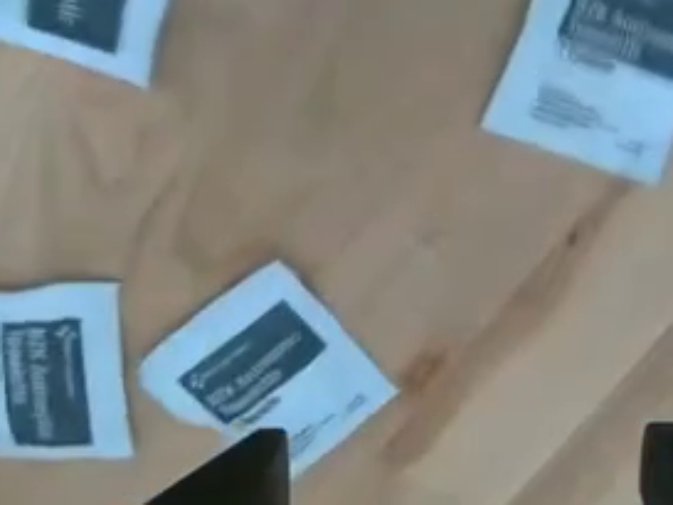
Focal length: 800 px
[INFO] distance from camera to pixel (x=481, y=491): 24.0 cm.
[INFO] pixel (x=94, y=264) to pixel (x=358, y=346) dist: 7.2 cm.
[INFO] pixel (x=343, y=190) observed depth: 20.5 cm.
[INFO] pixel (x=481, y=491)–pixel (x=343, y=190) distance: 10.5 cm.
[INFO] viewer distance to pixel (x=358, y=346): 21.9 cm.
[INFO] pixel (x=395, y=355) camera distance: 22.2 cm.
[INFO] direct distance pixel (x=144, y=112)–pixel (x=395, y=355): 9.2 cm.
